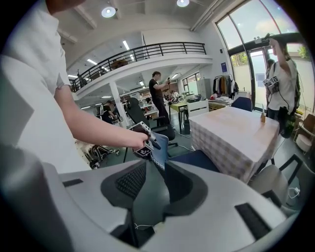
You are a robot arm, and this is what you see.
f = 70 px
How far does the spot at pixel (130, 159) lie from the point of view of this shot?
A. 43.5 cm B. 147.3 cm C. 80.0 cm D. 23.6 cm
B. 147.3 cm
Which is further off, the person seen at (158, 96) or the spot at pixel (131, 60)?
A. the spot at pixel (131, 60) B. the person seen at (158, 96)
A. the spot at pixel (131, 60)
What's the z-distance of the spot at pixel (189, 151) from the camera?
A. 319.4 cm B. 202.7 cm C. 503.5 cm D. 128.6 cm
D. 128.6 cm
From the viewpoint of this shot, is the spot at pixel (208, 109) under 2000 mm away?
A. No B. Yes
B. Yes
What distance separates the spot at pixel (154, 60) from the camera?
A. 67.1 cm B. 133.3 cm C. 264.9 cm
C. 264.9 cm
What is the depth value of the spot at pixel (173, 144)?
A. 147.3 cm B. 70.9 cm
A. 147.3 cm
